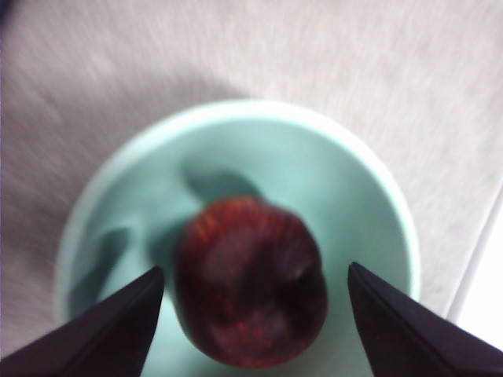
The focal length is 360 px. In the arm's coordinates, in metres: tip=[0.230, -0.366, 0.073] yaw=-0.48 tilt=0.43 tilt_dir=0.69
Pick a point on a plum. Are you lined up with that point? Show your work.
Plum: pixel (251, 291)
Where the gripper would land: (260, 274)
Gap right in the image: about -0.006 m
Gap up in the image: about -0.001 m
Image right, in the arm's axes = (cos(yaw), sin(yaw)) = (cos(-0.48), sin(-0.48)) = (0.887, -0.462)
Image up, in the arm's axes = (-sin(yaw), cos(yaw)) = (0.462, 0.887)
Move = gap right * image right + gap up * image up = -0.006 * (0.887, -0.462) + (-0.001) * (0.462, 0.887) = (-0.006, 0.002) m
Target = tip + move = (0.230, -0.366) + (-0.006, 0.002) = (0.224, -0.364) m
Length of the move = sqrt((-0.006)^2 + 0.002^2) = 0.006 m
Lined up (within 0.02 m)? 0.006 < 0.02, so yes
